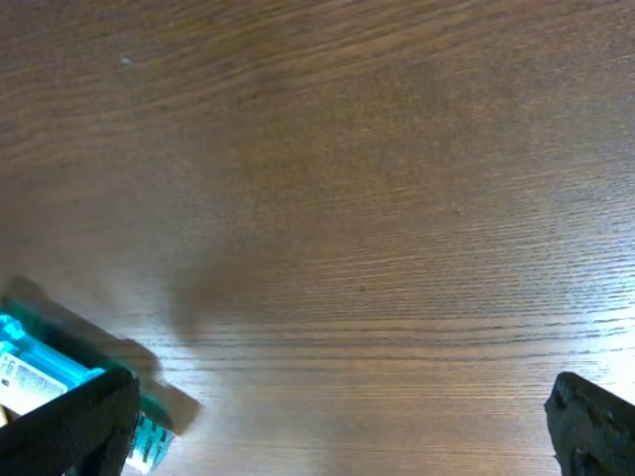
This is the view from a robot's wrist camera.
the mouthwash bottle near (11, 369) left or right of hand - left
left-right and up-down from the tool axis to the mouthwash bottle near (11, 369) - left by 24 centimeters / down by 15 centimeters
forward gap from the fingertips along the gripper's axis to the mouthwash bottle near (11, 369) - 17 centimeters
